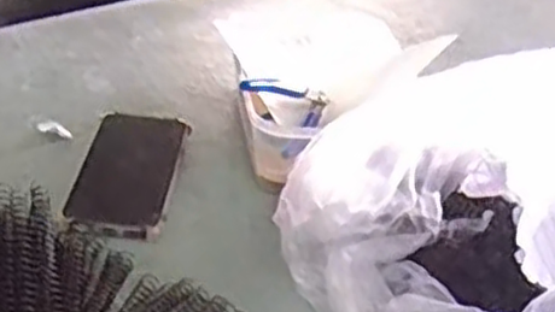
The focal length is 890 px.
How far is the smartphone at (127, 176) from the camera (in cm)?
74.4
